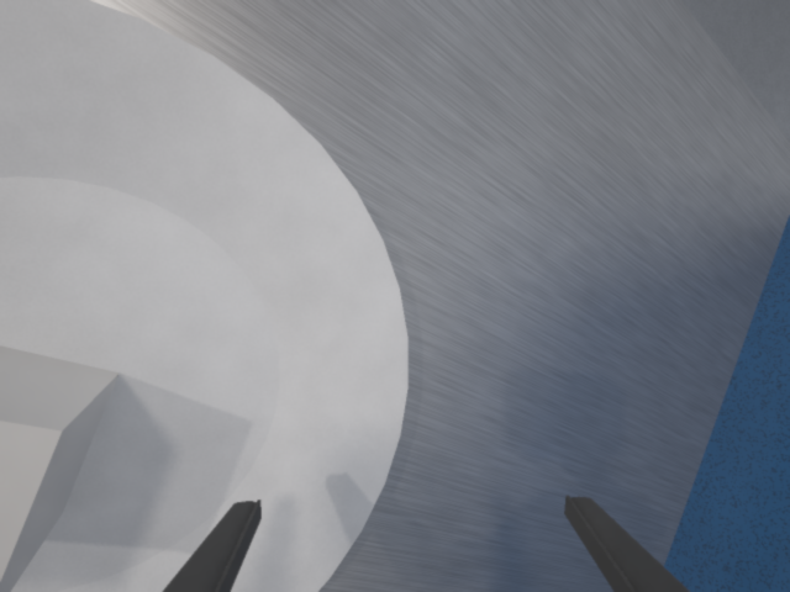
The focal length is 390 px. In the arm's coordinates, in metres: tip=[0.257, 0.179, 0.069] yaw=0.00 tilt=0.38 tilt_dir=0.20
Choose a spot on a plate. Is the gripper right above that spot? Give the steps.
Plate: pixel (191, 304)
Going straight down, the gripper lands at: (357, 429)
Offset right in the picture: about -0.066 m
Offset up in the picture: about 0.060 m
Picture right, in the arm's axes = (cos(yaw), sin(yaw)) = (cos(0.00), sin(0.00)) = (1.000, 0.000)
Picture up, in the arm's axes = (-sin(yaw), cos(yaw)) = (0.000, 1.000)
Move = offset right * picture right + offset up * picture up = -0.066 * (1.000, 0.000) + 0.060 * (0.000, 1.000) = (-0.066, 0.060) m
New position = tip + move = (0.257, 0.179) + (-0.066, 0.060) = (0.191, 0.239) m
Distance to move = sqrt((-0.066)^2 + 0.060^2) = 0.089 m
Lined up (within 0.02 m)? 0.089 >= 0.02, so no
